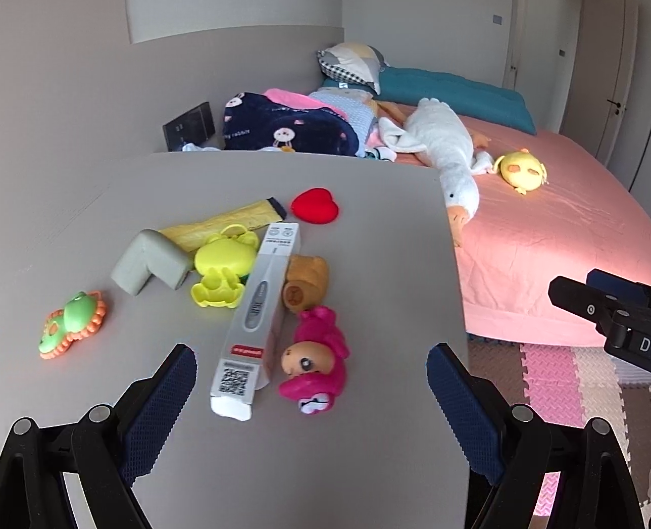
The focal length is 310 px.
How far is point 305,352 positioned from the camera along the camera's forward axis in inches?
6.72

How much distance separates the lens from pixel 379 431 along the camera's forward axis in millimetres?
171

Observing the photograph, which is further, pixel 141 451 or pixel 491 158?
pixel 491 158

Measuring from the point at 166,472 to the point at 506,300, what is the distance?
1023mm

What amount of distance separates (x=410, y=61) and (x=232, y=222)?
2901 mm

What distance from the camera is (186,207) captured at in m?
0.347

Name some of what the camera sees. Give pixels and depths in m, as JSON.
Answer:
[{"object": "yellow wrapper", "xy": [221, 223], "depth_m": 0.295}, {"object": "long white carton", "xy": [256, 324], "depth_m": 0.197}]

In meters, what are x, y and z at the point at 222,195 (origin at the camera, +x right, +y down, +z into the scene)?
(-0.126, -0.086, 0.365)

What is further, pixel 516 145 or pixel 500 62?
pixel 500 62

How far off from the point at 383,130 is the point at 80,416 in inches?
43.89

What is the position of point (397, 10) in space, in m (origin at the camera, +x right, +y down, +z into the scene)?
(0.661, -2.261, 2.033)

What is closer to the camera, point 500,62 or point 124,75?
point 124,75

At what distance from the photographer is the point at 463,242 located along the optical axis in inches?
31.92

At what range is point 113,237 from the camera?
12.10 inches

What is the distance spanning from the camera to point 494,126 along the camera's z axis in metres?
1.567

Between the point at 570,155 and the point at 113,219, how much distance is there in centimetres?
220.5

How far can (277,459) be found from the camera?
15.6 centimetres

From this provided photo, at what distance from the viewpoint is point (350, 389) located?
192 mm
